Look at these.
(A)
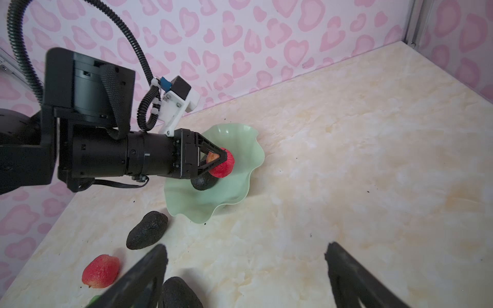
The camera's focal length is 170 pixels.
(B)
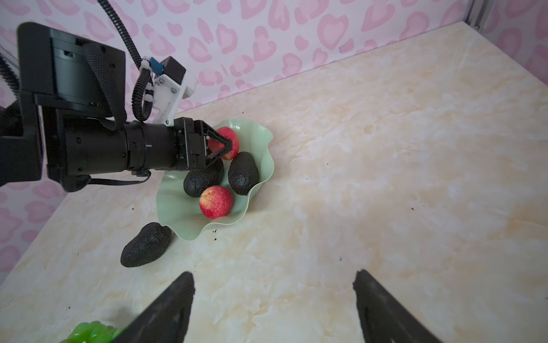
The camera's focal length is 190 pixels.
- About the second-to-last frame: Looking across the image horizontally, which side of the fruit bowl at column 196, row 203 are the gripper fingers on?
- Right
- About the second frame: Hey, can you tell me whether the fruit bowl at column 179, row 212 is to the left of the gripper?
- Yes
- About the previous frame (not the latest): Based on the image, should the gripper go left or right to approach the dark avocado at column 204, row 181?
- Left
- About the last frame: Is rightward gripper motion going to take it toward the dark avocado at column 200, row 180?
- No
